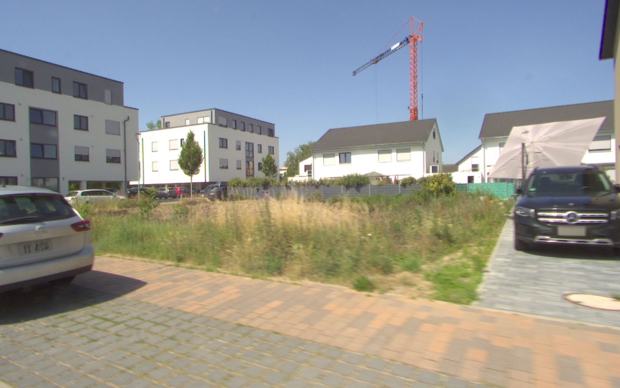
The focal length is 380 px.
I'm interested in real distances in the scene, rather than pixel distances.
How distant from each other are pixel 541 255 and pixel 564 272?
149 cm

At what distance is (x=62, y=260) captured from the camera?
14.7 ft

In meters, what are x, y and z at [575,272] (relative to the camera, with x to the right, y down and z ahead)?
(4.05, 1.15, 6.07)

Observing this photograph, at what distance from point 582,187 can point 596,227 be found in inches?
99.1

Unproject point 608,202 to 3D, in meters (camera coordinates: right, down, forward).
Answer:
(5.12, 0.14, 6.86)

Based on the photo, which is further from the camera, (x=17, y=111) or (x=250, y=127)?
(x=250, y=127)

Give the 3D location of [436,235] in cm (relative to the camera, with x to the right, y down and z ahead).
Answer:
(293, 93, 902)

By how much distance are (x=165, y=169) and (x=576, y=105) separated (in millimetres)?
51238

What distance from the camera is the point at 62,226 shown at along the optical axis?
180 inches

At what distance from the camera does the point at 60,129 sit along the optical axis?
32965 mm

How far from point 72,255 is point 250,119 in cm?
5759

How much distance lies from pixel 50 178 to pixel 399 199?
3010cm

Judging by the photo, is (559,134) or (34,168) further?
(34,168)

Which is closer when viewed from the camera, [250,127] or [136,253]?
[136,253]

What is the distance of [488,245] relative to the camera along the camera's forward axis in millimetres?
8557

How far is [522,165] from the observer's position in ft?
45.7

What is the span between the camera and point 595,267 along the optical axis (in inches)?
253

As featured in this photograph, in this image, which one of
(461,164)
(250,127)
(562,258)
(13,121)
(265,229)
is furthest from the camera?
(461,164)

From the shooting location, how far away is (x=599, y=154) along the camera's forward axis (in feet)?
116

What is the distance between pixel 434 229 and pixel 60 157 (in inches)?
1385

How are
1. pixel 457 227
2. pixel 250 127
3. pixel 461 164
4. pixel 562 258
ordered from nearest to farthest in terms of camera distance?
pixel 562 258 < pixel 457 227 < pixel 250 127 < pixel 461 164

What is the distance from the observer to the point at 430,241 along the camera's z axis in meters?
7.79

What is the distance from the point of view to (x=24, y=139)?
30195 millimetres
